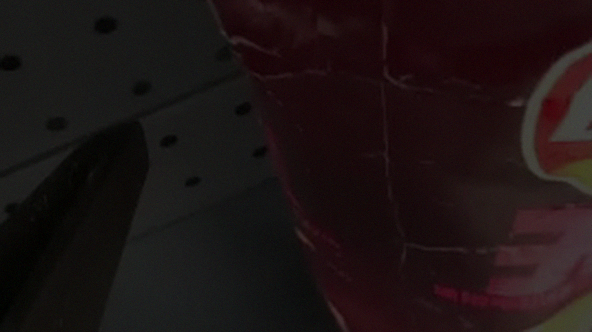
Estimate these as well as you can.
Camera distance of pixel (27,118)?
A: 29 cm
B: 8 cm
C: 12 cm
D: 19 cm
D: 19 cm
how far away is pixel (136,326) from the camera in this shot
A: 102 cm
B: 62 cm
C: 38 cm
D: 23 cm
D: 23 cm
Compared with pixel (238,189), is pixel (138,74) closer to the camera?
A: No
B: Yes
B: Yes
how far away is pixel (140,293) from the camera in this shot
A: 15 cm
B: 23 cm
B: 23 cm
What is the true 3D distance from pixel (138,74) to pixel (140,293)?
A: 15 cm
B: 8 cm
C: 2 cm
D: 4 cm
B: 8 cm
